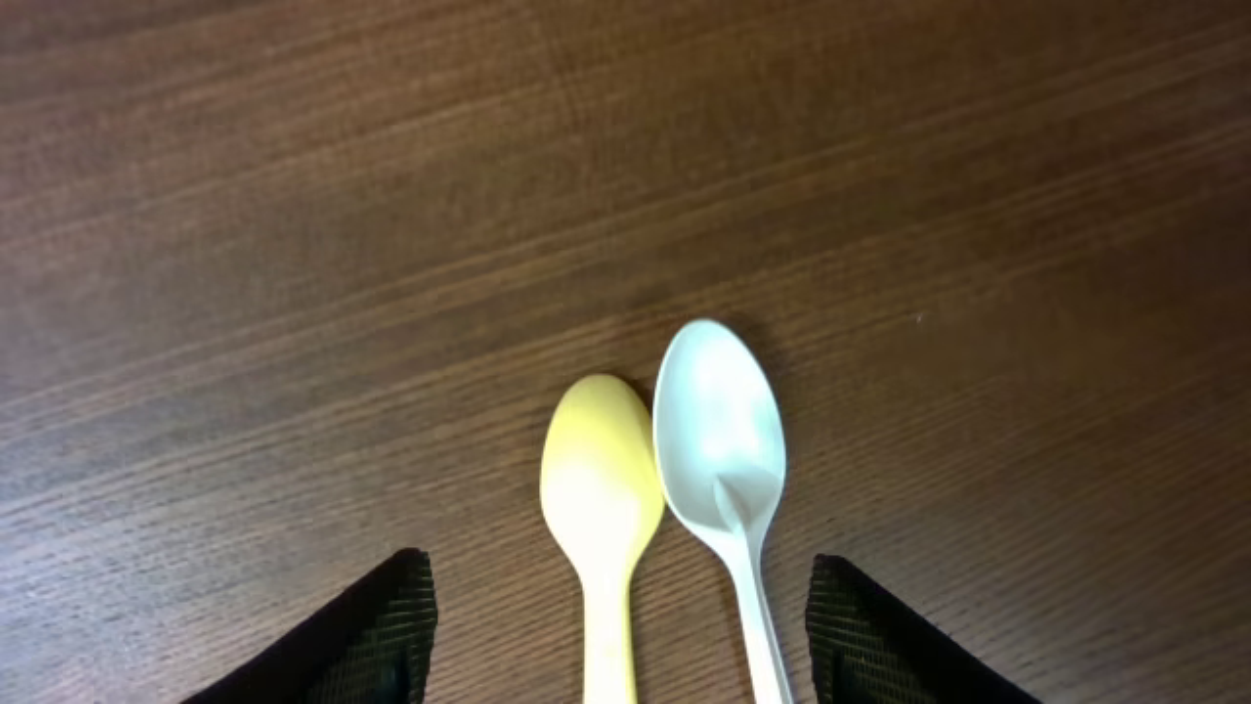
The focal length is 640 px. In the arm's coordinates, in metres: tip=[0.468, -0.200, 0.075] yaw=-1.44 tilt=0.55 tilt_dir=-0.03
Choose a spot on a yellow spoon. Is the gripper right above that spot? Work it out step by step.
Yellow spoon: pixel (601, 495)
Going straight down, the gripper lands at: (592, 513)
Error right in the picture ≈ 0.003 m
Error up in the picture ≈ 0.005 m
Picture right, in the arm's axes = (cos(yaw), sin(yaw)) = (cos(-1.44), sin(-1.44)) = (0.130, -0.991)
Picture up, in the arm's axes = (-sin(yaw), cos(yaw)) = (0.991, 0.130)
Move = error right × picture right + error up × picture up = 0.003 × (0.130, -0.991) + 0.005 × (0.991, 0.130) = (0.005, -0.002) m
Goal = tip + move = (0.468, -0.200) + (0.005, -0.002) = (0.473, -0.202) m
Distance to move = √(0.005² + (-0.002)²) = 0.005 m
Lined up (within 0.02 m)? 0.005 < 0.02, so yes
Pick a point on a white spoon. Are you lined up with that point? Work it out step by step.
White spoon: pixel (718, 421)
Going straight down, the gripper lands at: (592, 513)
Error right in the picture ≈ 0.035 m
Error up in the picture ≈ 0.025 m
Picture right, in the arm's axes = (cos(yaw), sin(yaw)) = (cos(-1.44), sin(-1.44)) = (0.130, -0.991)
Picture up, in the arm's axes = (-sin(yaw), cos(yaw)) = (0.991, 0.130)
Move = error right × picture right + error up × picture up = 0.035 × (0.130, -0.991) + 0.025 × (0.991, 0.130) = (0.029, -0.031) m
Goal = tip + move = (0.468, -0.200) + (0.029, -0.031) = (0.497, -0.231) m
Distance to move = √(0.029² + (-0.031)²) = 0.042 m
Lined up (within 0.02 m)? 0.042 ≥ 0.02, so no
